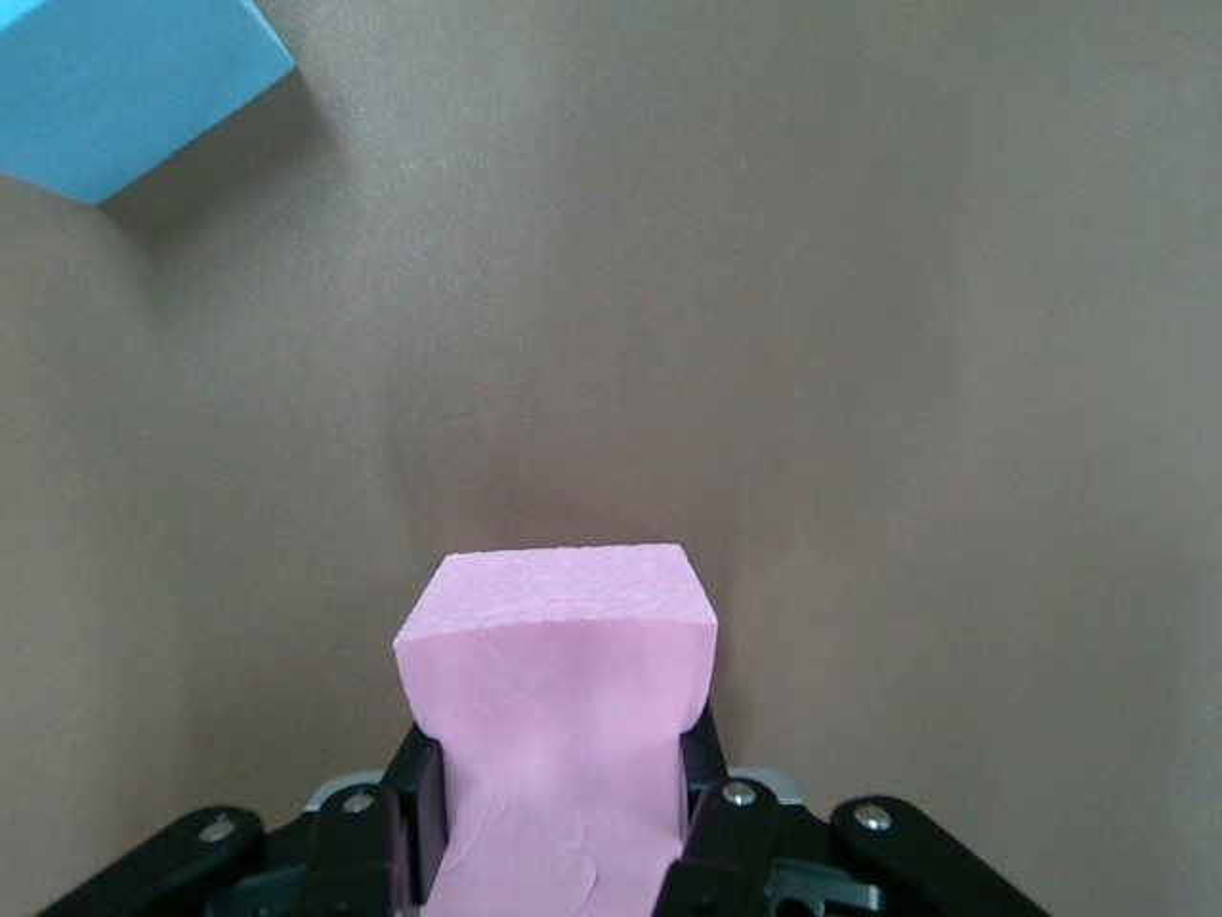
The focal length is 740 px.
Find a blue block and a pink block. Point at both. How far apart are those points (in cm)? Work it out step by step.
Blue block: at (111, 85), depth: about 14.4 cm
Pink block: at (558, 663), depth: about 13.3 cm
Gap across the image: about 14.2 cm
Depth gap = 14.4 - 13.3 = 1.1 cm
Distance = sqrt(gap across the image^2 + depth gap^2) = sqrt(14.2^2 + 1.1^2) = 14.2 cm
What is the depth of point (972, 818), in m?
0.208
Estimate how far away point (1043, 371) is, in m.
0.192
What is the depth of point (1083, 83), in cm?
18.3
